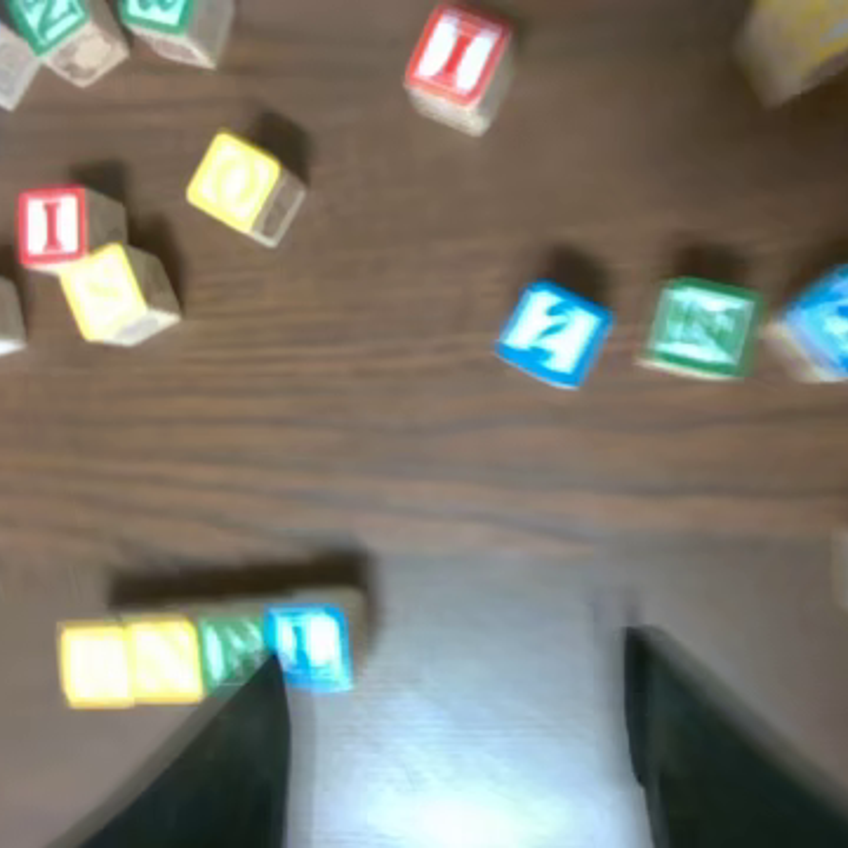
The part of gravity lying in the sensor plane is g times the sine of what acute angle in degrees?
Approximately 11 degrees.
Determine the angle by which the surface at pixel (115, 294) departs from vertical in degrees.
Approximately 88 degrees.
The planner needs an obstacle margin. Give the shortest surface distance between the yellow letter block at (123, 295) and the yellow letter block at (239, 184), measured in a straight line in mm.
Approximately 30 millimeters.
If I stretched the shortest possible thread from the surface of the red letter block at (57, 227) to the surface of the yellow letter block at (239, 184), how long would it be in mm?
Approximately 43 millimeters.
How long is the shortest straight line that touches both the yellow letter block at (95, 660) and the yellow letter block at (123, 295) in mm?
Approximately 111 millimeters.
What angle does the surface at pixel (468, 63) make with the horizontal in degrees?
Approximately 1 degree.
